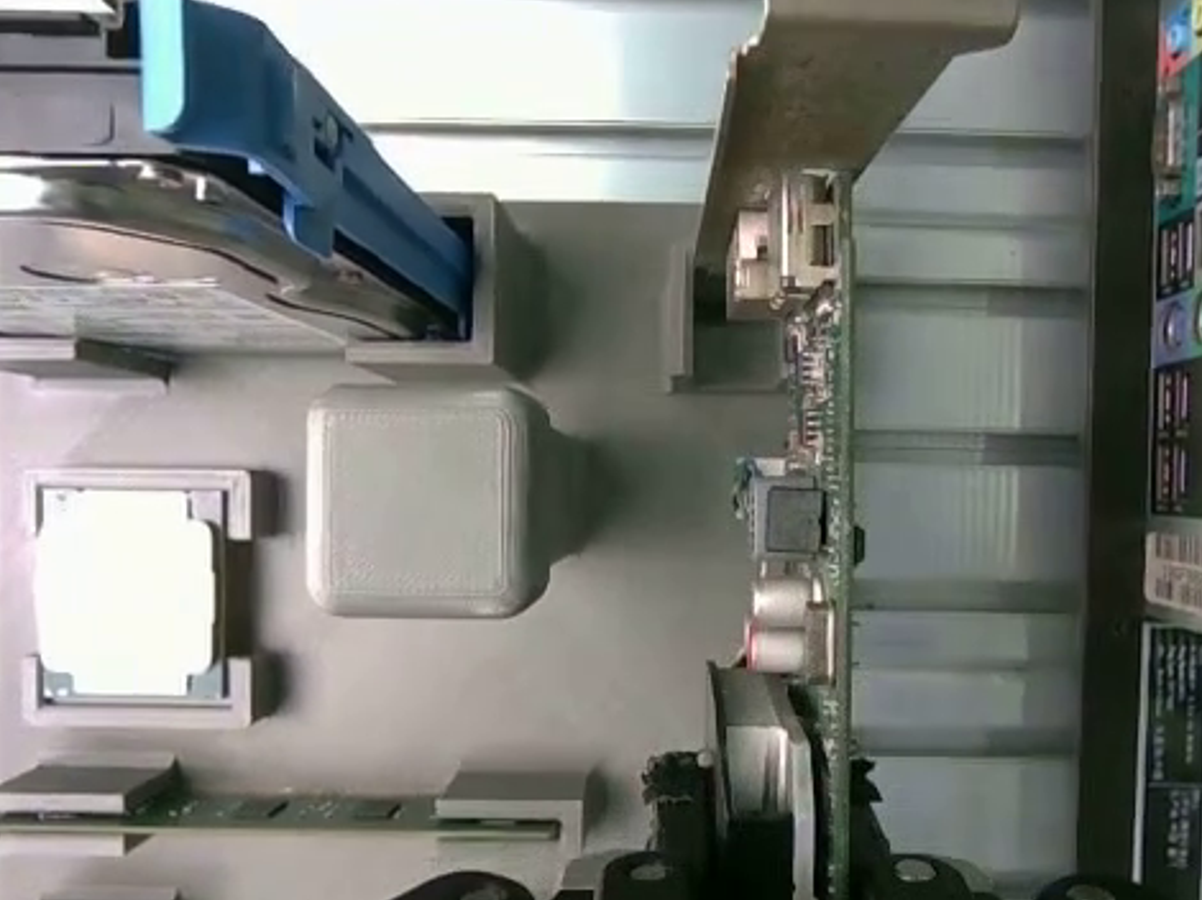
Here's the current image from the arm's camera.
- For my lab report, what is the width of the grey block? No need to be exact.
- 28 millimeters
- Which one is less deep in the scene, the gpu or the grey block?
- the grey block
